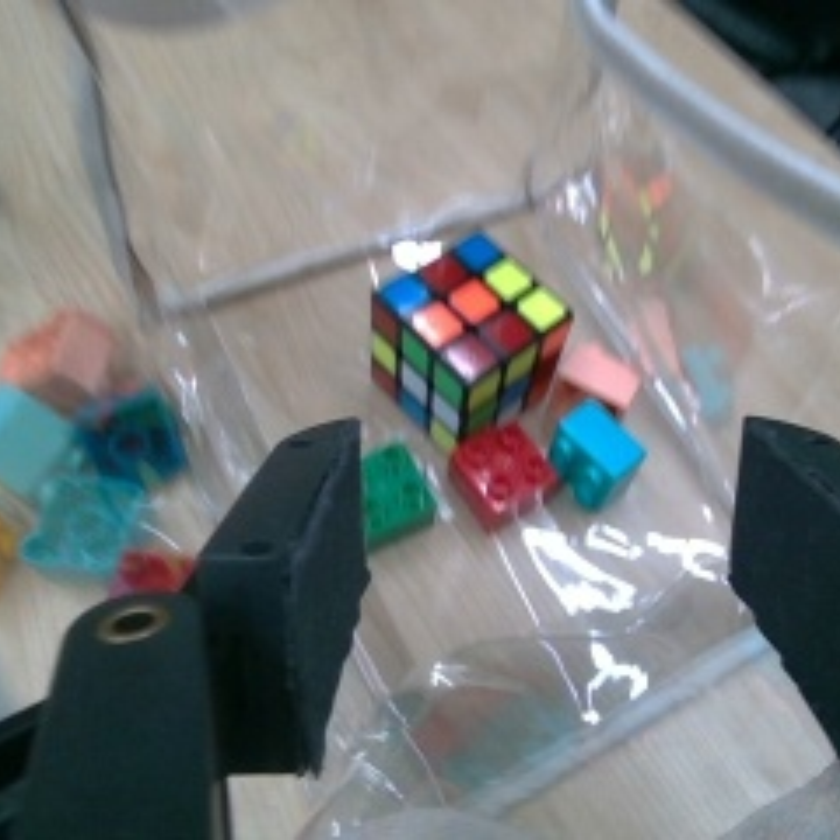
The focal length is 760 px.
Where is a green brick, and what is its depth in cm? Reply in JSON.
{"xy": [397, 495], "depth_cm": 28.1}
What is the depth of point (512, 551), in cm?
29.9
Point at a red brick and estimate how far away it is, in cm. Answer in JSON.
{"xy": [502, 470], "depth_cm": 29.4}
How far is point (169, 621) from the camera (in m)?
0.06
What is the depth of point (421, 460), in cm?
31.5
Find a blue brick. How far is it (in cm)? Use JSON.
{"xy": [596, 453], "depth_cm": 28.9}
